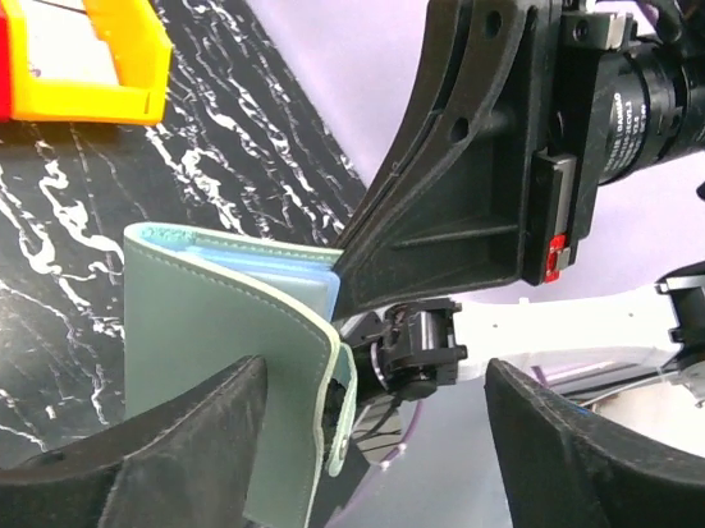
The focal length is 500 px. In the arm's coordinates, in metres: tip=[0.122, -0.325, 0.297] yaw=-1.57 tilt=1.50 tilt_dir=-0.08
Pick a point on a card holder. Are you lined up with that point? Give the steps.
Card holder: at (215, 299)
Where the gripper would land, going straight down: (30, 506)
Gap right in the image ≈ -0.042 m (as if seen from straight overhead; perspective puts the point's pixel right of the landing spot)
Gap up in the image ≈ 0.016 m
Image right, in the arm's axes = (cos(yaw), sin(yaw)) = (cos(-1.57), sin(-1.57)) = (0.001, -1.000)
Image up, in the arm's axes = (-sin(yaw), cos(yaw)) = (1.000, 0.001)
Move = gap right × image right + gap up × image up = -0.042 × (0.001, -1.000) + 0.016 × (1.000, 0.001) = (0.016, 0.042) m
Target = tip + move = (0.122, -0.325) + (0.016, 0.042) = (0.138, -0.283) m
Distance to move = √(0.016² + 0.042²) = 0.045 m
Lined up (within 0.02 m)? 0.045 ≥ 0.02, so no
